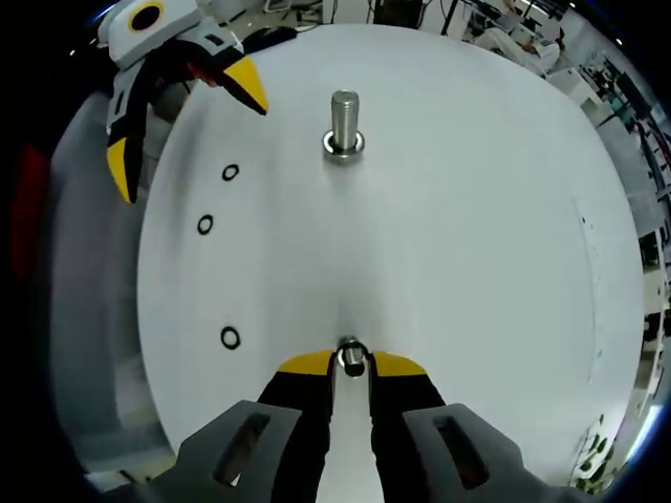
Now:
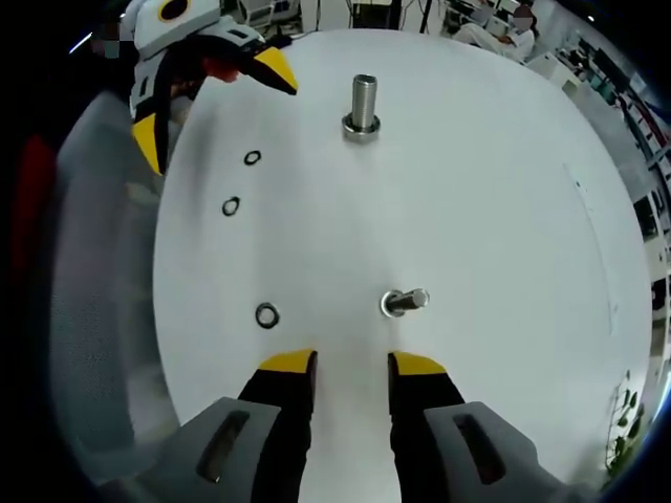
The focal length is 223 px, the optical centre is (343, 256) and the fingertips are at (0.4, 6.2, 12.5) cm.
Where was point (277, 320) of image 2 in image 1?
[239, 342]
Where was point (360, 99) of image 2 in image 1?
[340, 118]
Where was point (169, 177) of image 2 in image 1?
[153, 187]
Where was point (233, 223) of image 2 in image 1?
[207, 242]
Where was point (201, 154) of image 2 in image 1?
[186, 163]
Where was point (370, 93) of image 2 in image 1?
[351, 112]
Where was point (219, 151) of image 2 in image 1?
[201, 162]
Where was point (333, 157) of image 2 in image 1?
[313, 178]
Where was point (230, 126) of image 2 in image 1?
[213, 135]
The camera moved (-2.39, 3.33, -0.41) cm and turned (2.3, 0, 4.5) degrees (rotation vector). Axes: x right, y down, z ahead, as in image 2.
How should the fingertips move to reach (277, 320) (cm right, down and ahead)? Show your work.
Same point in image 1: (239, 342)
Lens distortion: too large to triangulate
Depth ≈ 15.0 cm
Right of the camera ≈ -4.8 cm
Down from the camera ≈ 4.6 cm
From the fingertips = (right, down, depth) - fingertips = (-4.8, 4.6, 15.0) - (0.4, 6.2, 12.5) = (-5.2, -1.6, 2.5) cm
Is that point where the fingertips would close? no
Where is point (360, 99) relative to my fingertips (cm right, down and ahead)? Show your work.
Same point in image 1: (340, 118)
Lens distortion: too large to triangulate
Depth ≈ 14.6 cm
Right of the camera ≈ 1.3 cm
Down from the camera ≈ -12.6 cm
From the fingertips = (right, down, depth) - fingertips = (1.3, -12.6, 14.6) - (0.4, 6.2, 12.5) = (0.9, -18.8, 2.1) cm
Is that point where the fingertips would close? no
